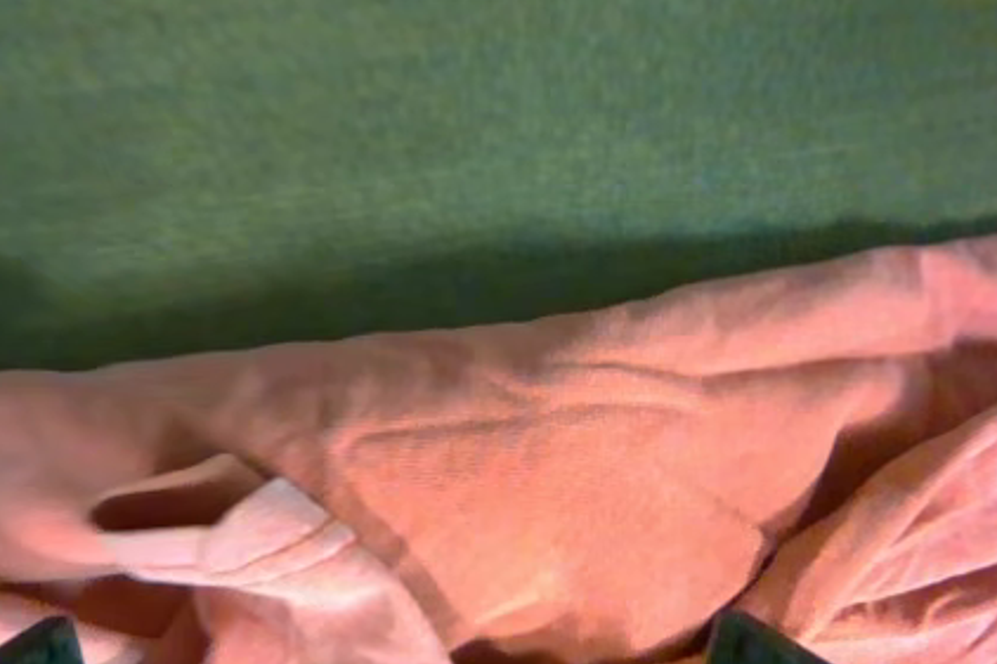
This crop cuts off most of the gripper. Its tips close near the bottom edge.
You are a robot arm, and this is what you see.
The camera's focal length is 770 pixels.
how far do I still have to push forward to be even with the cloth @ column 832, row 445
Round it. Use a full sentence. Measured along the approach axis, the fingertips are short of the cloth @ column 832, row 445 by 9cm.
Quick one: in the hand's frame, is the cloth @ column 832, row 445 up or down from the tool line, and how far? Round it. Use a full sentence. In gripper coordinates, the vertical correction needed to align with the cloth @ column 832, row 445 is 2cm down.
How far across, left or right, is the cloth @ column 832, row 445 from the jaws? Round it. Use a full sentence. The lateral offset of the cloth @ column 832, row 445 from the gripper fingertips is 10cm to the right.
